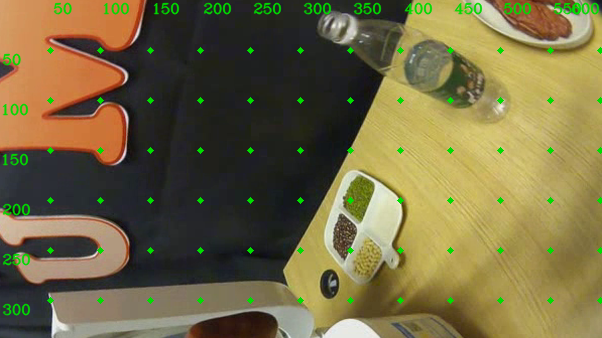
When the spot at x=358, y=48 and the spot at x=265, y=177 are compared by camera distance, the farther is the spot at x=265, y=177.
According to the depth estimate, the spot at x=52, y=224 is 19.3 inches from the camera.
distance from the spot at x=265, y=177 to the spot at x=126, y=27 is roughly 15.2 inches
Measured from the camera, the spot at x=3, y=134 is 14.1 inches away.
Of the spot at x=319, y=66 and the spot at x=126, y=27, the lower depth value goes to the spot at x=126, y=27.
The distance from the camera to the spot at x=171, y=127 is 19.0 inches.
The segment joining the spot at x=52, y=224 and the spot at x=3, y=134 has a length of 9.6 inches.
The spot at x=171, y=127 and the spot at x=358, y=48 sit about 13.5 inches from each other.
